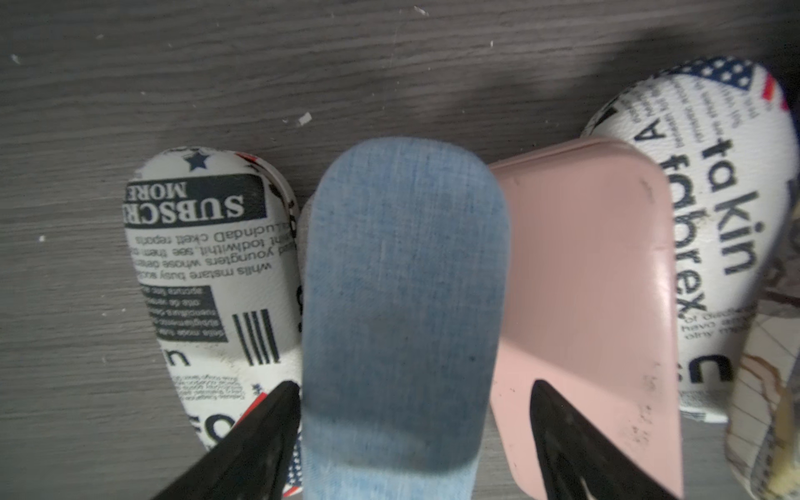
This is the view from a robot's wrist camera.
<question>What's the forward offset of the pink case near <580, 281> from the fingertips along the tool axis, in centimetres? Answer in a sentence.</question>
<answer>The axial distance from the jaws to the pink case near <580, 281> is 1.1 centimetres.</answer>
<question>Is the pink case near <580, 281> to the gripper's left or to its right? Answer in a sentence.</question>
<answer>Horizontally, the pink case near <580, 281> is offset from the gripper to the right.</answer>
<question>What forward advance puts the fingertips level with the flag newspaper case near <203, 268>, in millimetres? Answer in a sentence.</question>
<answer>Depth-wise, along the approach, the flag newspaper case near <203, 268> lies in front of the fingers by 25 millimetres.</answer>
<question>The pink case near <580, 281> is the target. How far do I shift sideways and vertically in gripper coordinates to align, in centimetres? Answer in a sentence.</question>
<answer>The sideways and vertical offset from the gripper's axis to the pink case near <580, 281> is 5.4 centimetres right and 3.8 centimetres up.</answer>
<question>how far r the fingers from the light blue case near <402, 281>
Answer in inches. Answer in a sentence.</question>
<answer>Measured at the fingertips, my distance to the light blue case near <402, 281> is 1.9 inches.</answer>
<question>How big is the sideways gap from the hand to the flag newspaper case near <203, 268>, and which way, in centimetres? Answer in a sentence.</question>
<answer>To line the gripper up with the flag newspaper case near <203, 268>, it needs to move 7.5 centimetres left.</answer>
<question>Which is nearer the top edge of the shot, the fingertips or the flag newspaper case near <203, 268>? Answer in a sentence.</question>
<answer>The flag newspaper case near <203, 268> is nearer the top of the shot than the fingertips.</answer>
